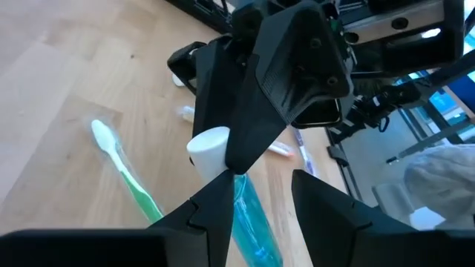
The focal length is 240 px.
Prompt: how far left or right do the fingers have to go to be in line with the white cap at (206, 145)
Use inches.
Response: 1.0 inches to the left

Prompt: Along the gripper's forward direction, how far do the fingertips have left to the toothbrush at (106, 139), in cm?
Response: about 9.3 centimetres

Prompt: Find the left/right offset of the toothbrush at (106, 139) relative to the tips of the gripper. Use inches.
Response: 4.9 inches to the left

